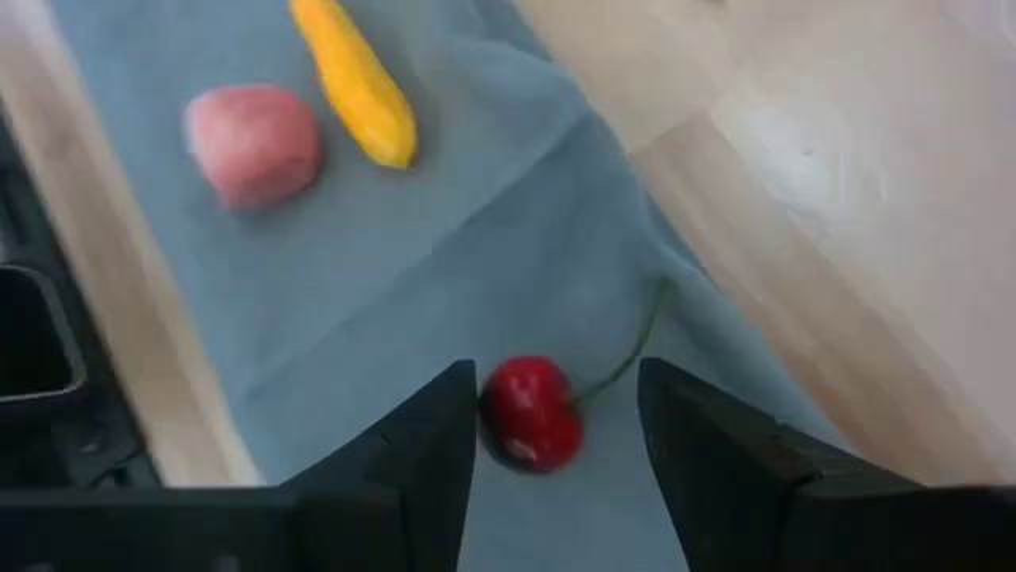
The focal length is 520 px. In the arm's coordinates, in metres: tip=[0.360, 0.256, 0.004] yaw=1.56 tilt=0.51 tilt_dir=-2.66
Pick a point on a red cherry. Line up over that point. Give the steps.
Red cherry: at (532, 412)
Spot straight below the gripper: (559, 375)
Error right in the picture ~ -0.005 m
Error up in the picture ~ -0.007 m
Picture right, in the arm's axes = (cos(yaw), sin(yaw)) = (cos(1.56), sin(1.56)) = (0.011, 1.000)
Picture up, in the arm's axes = (-sin(yaw), cos(yaw)) = (-1.000, 0.011)
Move = error right * picture right + error up * picture up = -0.005 * (0.011, 1.000) + (-0.007) * (-1.000, 0.011) = (0.007, -0.005) m
New position = tip + move = (0.360, 0.256) + (0.007, -0.005) = (0.367, 0.251) m
Length of the move = sqrt(0.007**2 + (-0.005)**2) = 0.009 m
Already lined up (within 0.02 m)? 0.009 < 0.02, so yes
